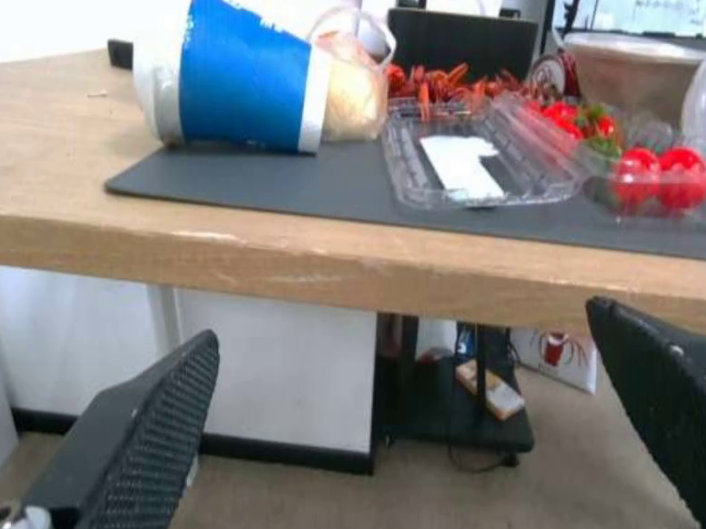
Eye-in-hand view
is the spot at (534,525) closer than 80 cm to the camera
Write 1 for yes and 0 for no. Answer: 0
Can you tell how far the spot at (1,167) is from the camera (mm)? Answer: about 273 mm
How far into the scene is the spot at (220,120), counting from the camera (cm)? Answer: about 30.2 cm
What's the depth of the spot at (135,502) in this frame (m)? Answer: about 0.078 m
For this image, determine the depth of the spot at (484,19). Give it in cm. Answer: about 65.8 cm
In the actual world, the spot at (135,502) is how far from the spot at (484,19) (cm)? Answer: about 69.2 cm
